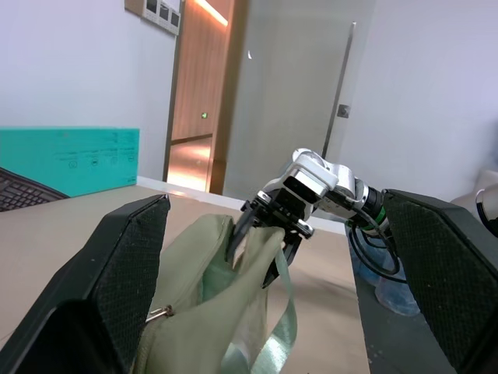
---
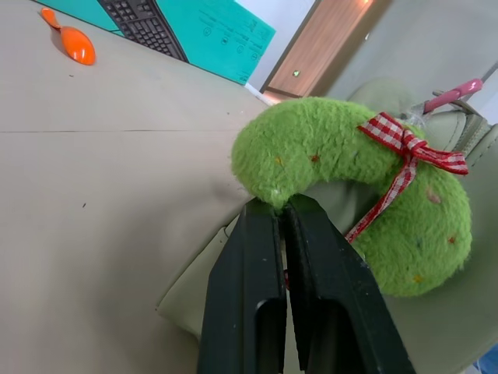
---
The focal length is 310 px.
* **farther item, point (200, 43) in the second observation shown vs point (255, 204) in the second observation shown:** Point (200, 43) in the second observation shown.
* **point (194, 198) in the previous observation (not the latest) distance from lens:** 844 millimeters.
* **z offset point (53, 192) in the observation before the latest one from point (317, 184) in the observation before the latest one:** 347 millimeters.
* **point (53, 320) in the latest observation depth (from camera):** 135 millimeters.
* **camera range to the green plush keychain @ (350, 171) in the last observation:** 95 millimeters.
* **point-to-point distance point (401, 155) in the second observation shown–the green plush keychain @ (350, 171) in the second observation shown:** 15 millimeters.
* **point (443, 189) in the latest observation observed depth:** 90 millimeters.
